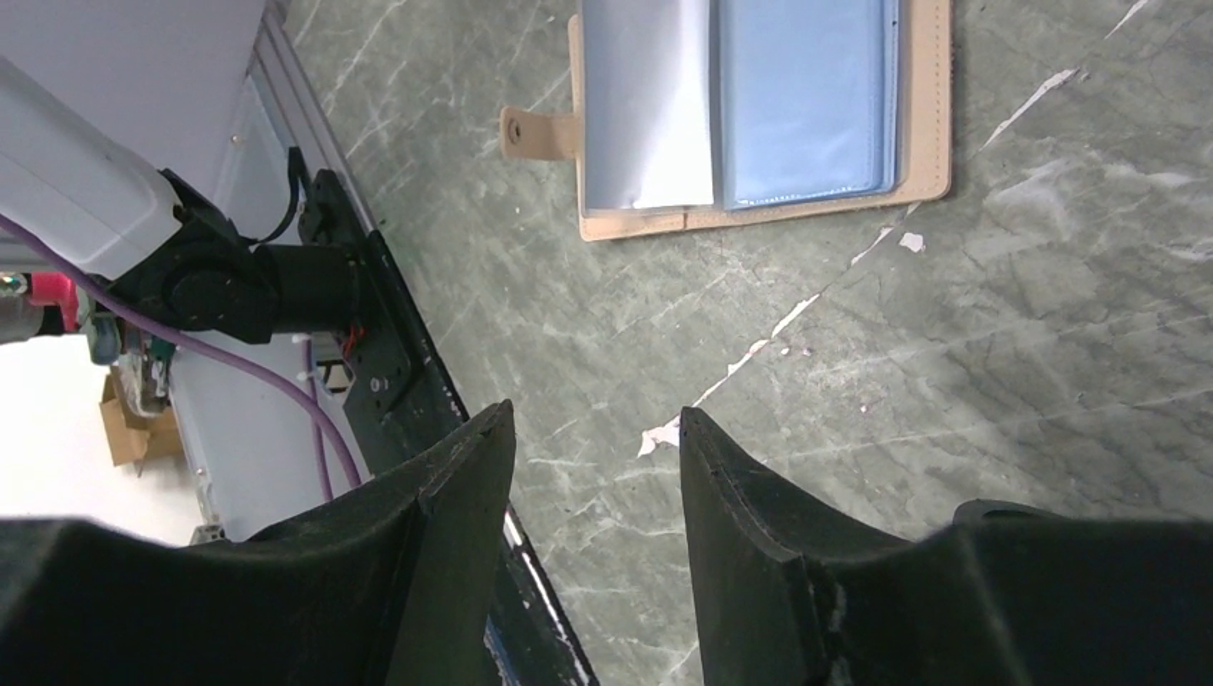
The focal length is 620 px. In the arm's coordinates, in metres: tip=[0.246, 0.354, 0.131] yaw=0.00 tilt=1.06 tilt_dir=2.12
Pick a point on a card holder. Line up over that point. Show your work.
Card holder: pixel (810, 53)
Where the gripper would land: (814, 382)
Error right in the image ≈ 0.005 m
Error up in the image ≈ 0.117 m
Image right, in the arm's axes = (cos(yaw), sin(yaw)) = (cos(0.00), sin(0.00)) = (1.000, 0.000)
Image up, in the arm's axes = (-sin(yaw), cos(yaw)) = (0.000, 1.000)
Move = error right × image right + error up × image up = 0.005 × (1.000, 0.000) + 0.117 × (0.000, 1.000) = (0.005, 0.117) m
Target = tip + move = (0.246, 0.354) + (0.005, 0.117) = (0.251, 0.471) m
Length of the move = √(0.005² + 0.117²) = 0.117 m
Lined up before the move (within 0.02 m)? 0.117 ≥ 0.02, so no
